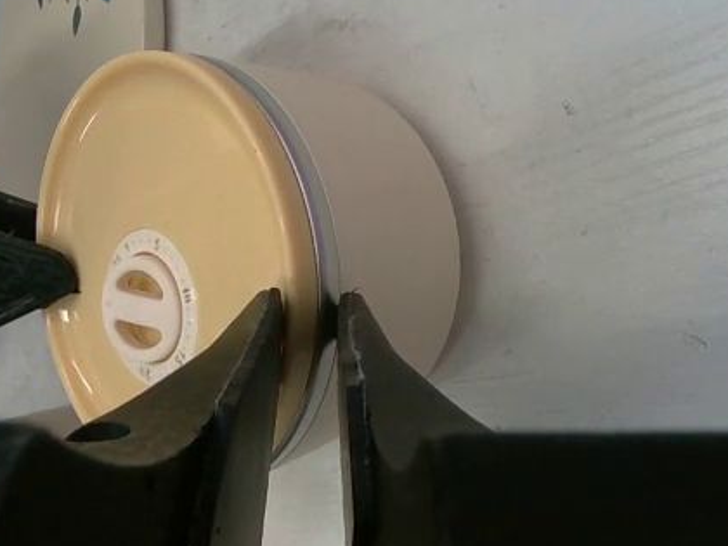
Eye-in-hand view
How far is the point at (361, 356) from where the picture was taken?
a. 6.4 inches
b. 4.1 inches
b
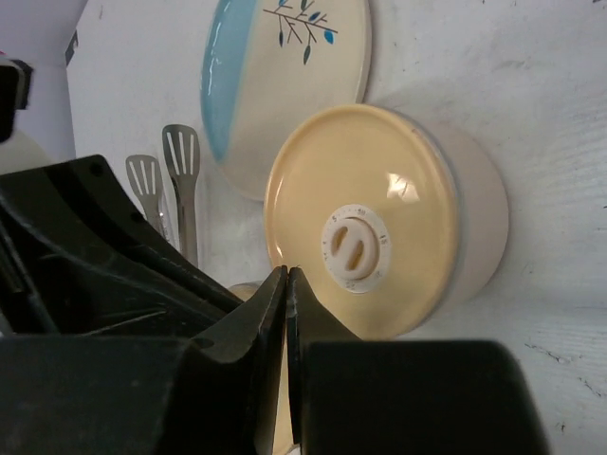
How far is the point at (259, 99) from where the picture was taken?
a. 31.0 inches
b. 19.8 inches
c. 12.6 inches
c
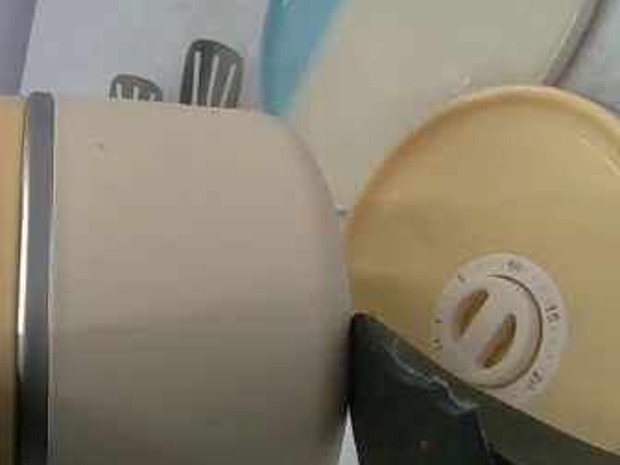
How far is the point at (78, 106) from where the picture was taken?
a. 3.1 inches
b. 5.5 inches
b
